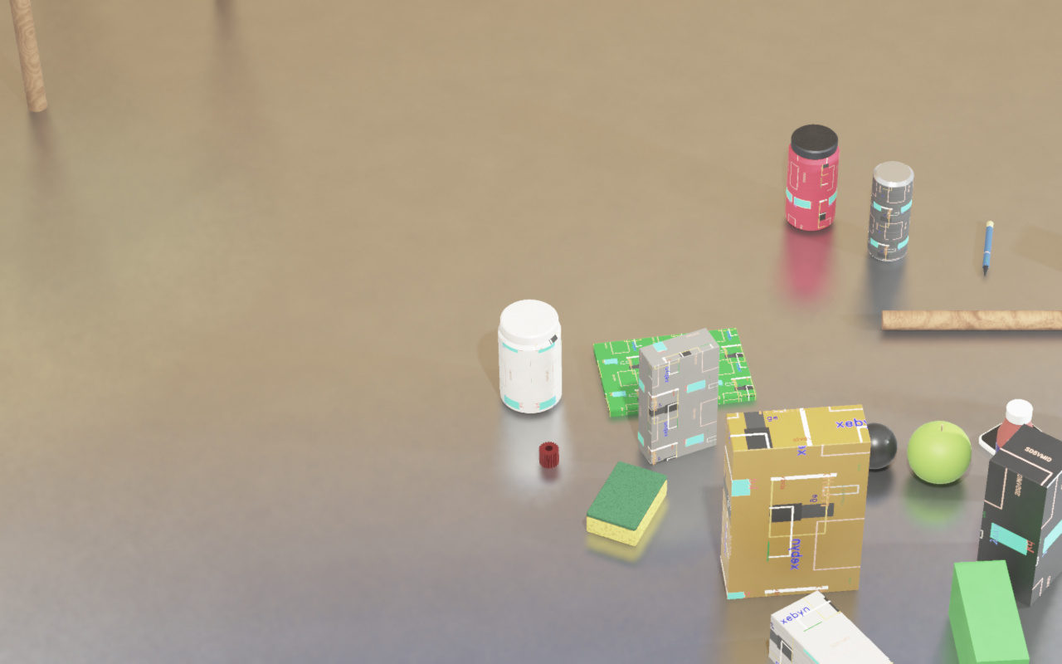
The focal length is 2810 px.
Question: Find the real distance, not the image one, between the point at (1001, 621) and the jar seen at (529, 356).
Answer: roughly 0.68 meters

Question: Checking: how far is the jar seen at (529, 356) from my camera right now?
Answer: roughly 3.46 meters

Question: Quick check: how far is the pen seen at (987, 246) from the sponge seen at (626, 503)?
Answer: roughly 0.70 meters

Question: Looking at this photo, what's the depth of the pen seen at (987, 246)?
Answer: roughly 3.75 meters

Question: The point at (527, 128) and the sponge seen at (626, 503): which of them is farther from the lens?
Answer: the point at (527, 128)

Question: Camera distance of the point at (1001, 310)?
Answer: roughly 3.63 meters

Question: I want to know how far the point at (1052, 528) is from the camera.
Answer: roughly 3.22 meters

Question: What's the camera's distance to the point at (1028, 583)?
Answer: roughly 3.25 meters

